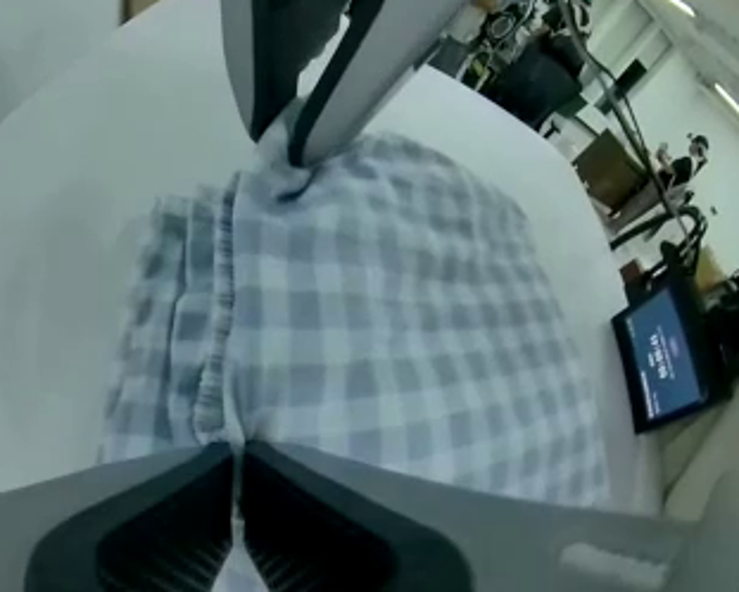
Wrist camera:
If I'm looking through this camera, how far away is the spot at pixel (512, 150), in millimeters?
422 millimeters from the camera.

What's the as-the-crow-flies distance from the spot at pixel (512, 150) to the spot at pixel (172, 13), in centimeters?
Estimated: 40.5 centimeters.

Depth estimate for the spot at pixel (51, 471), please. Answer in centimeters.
That's 8.8 centimeters.

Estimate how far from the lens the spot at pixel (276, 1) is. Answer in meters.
Close to 0.117 meters.

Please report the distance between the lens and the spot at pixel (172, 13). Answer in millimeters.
The spot at pixel (172, 13) sits about 256 millimeters away.

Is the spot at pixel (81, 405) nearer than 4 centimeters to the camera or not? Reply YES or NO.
NO

